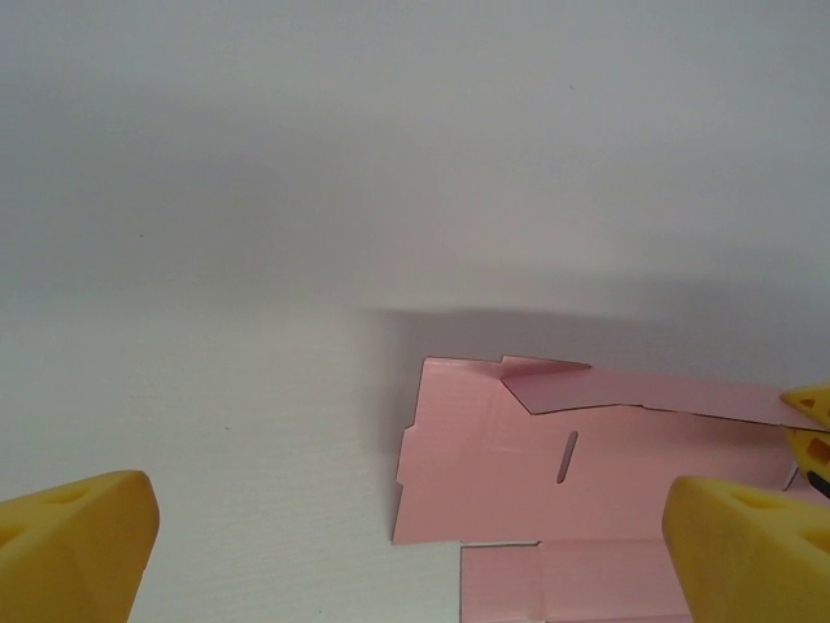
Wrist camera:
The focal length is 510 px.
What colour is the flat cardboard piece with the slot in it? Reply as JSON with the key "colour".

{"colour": "pink"}

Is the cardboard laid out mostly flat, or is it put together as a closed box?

Mostly flat, with a flap folded up

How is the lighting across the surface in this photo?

The lighting is dim and uneven, with soft shadows on the pale surface.

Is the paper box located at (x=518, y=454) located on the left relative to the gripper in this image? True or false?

False.

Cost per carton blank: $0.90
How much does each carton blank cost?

Each carton blank costs $0.90.

